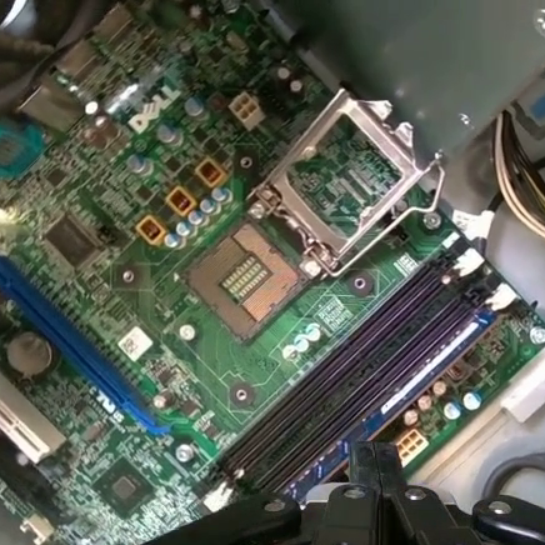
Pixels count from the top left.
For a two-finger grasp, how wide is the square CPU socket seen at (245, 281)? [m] 0.039 m
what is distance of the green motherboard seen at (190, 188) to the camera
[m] 0.223 m
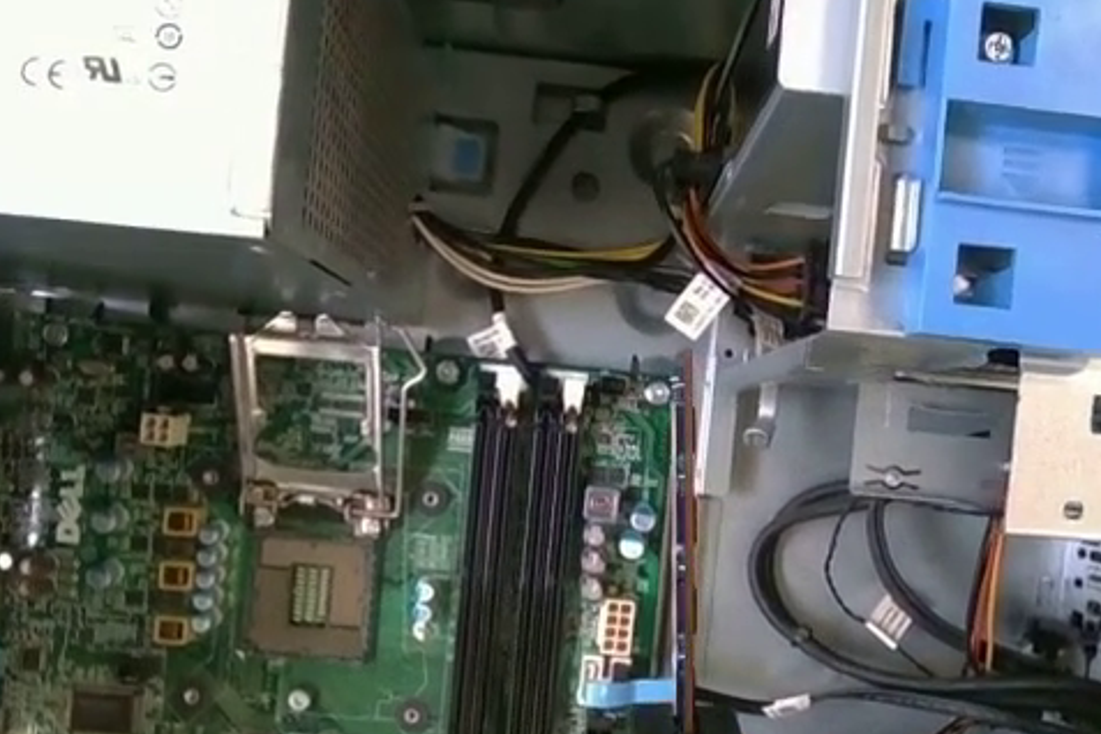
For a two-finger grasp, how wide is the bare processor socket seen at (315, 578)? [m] 0.039 m
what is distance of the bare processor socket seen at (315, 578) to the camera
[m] 0.310 m
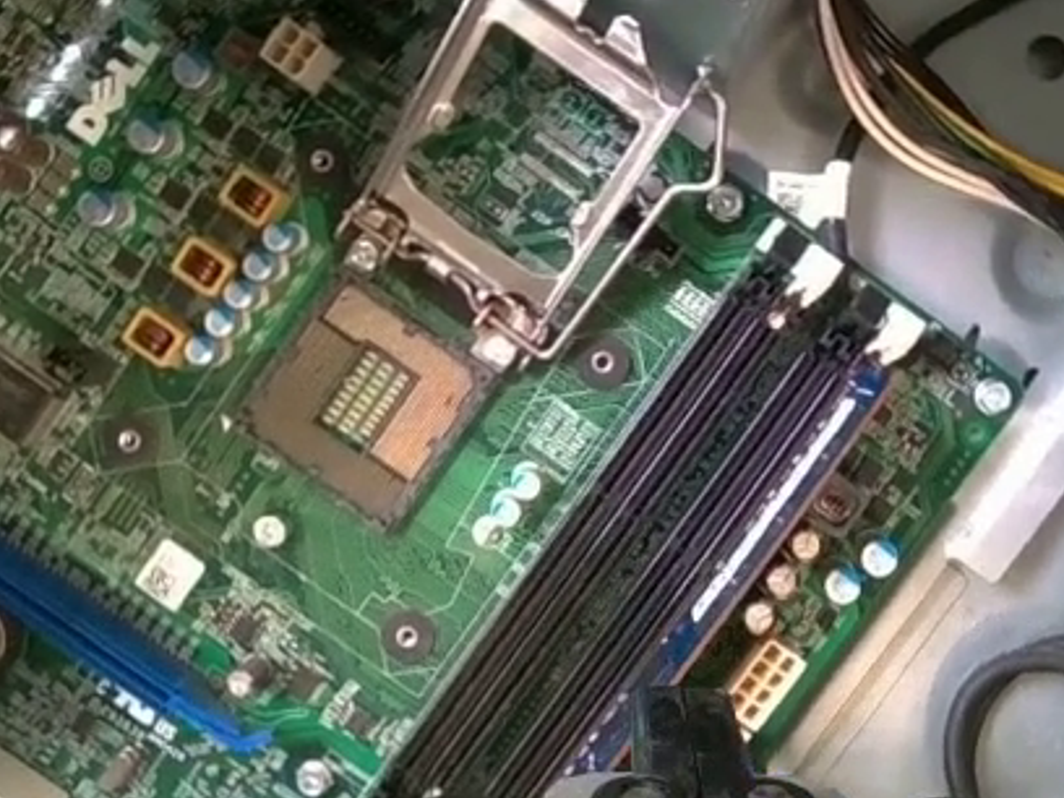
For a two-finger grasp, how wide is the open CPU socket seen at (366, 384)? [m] 0.040 m
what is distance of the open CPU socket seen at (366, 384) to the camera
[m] 0.225 m
